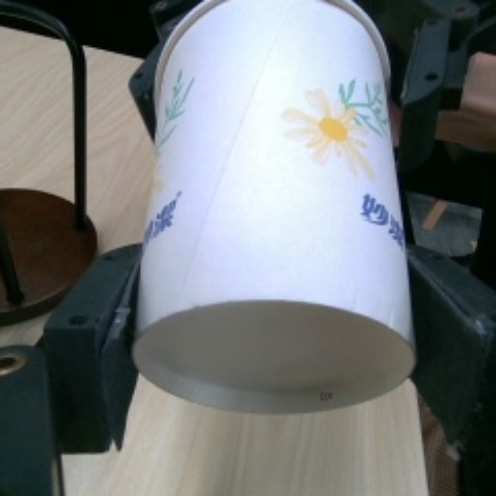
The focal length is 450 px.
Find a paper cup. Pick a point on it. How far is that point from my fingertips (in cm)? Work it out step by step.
Where the fingertips would meet: at (263, 277), depth ~ 11.4 cm
Paper cup: at (275, 335), depth ~ 6.9 cm
Forward = object depth - fingertip depth = 6.9 - 11.4 = -4.5 cm
Right of the fingertips ~ -0.2 cm
Down from the fingertips ~ 0.6 cm
Total distance = sqrt(forward**2 + right**2 + down**2) = sqrt((-4.5)**2 + (-0.2)**2 + 0.6**2) = 4.5 cm
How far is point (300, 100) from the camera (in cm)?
7.9
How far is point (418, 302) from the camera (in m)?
0.08
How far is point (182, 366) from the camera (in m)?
0.08
